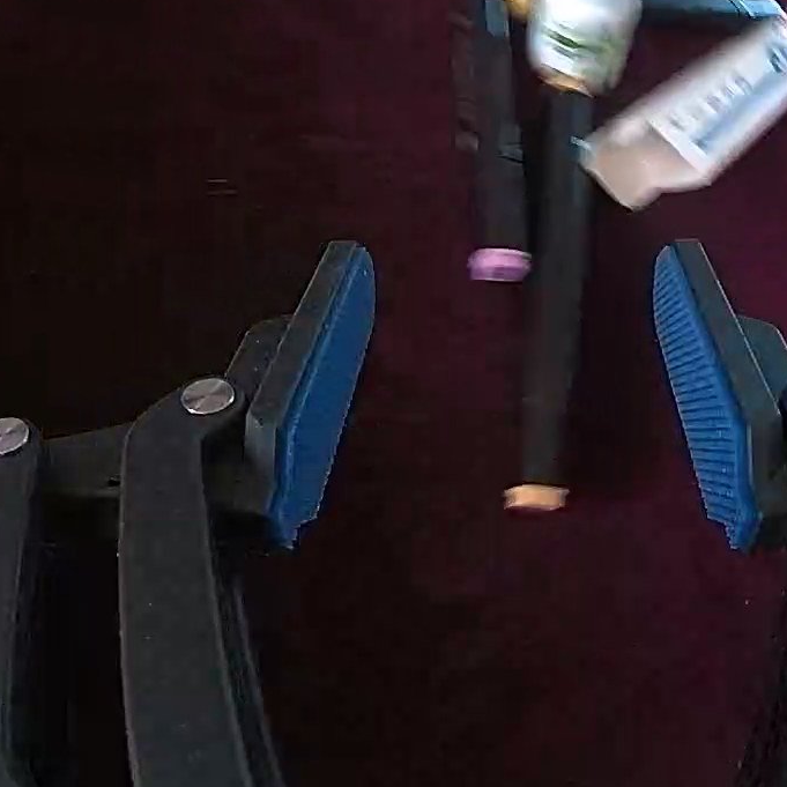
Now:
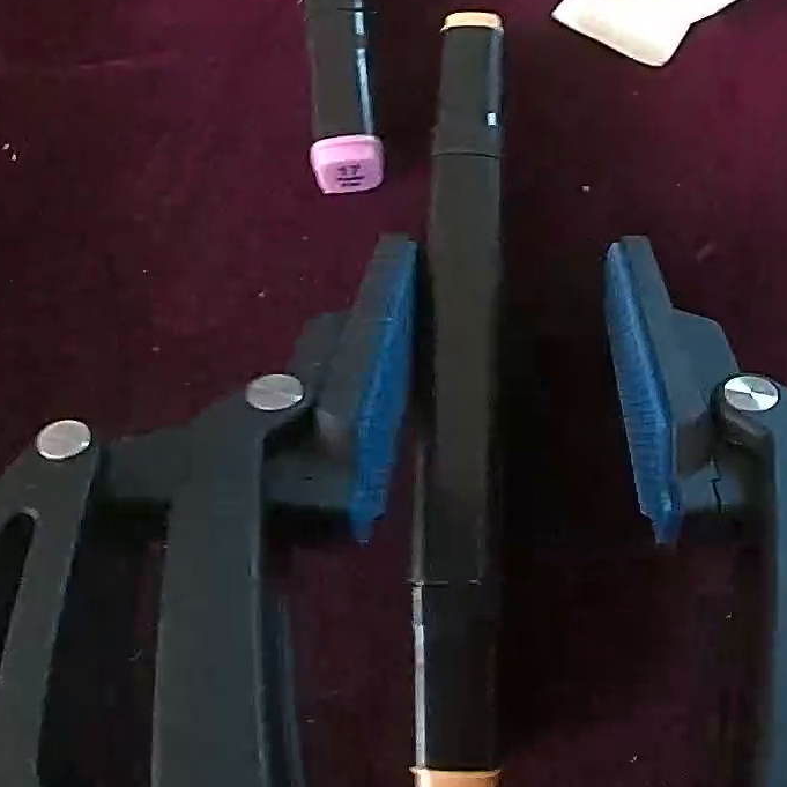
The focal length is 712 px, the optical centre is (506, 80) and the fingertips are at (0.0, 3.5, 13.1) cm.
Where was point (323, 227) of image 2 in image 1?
[470, 307]
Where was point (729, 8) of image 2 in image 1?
[691, 192]
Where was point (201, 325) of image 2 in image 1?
[390, 369]
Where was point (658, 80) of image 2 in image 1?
[629, 219]
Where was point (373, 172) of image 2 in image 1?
[519, 274]
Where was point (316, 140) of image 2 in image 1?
[484, 247]
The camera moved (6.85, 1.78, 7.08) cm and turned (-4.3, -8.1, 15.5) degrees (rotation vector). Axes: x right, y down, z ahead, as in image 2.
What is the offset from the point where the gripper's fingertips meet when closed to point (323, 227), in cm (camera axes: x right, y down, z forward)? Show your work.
Same point in image 1: (470, 307)
Lens distortion: small
Corrected for the turn = (470, 307) rotated by (4.3, 8.1, -15.5) degrees = (624, 239)
Disparity in x = 624 - 323 = 301 px
Pixels from centre = 624 - 506 = 118 px
Depth = (focal length · move right - pixels from centre · move ahead) / disparity = (712 · 6.85 - 118 · 7.08) / 301 = (4877.2 - 835.44) / 301 = 4041.76 / 301 = 13.4 cm
Right of the camera ≈ -3.6 cm
Down from the camera ≈ 2.9 cm
From the fingertips = (right, down, depth) - fingertips = (-3.6, 2.9, 13.4) - (0.0, 3.5, 13.1) = (-3.6, -0.6, 0.3) cm
Between the fingers? maybe
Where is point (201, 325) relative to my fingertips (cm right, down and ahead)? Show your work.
Same point in image 1: (390, 369)
Lens distortion: too large to triangulate
Estimated depth ≈ 11.9 cm
Right of the camera ≈ -5.7 cm
Down from the camera ≈ 4.6 cm
From the fingertips = (right, down, depth) - fingertips = (-5.7, 4.6, 11.9) - (0.0, 3.5, 13.1) = (-5.7, 1.1, -1.2) cm
Between the fingers? no
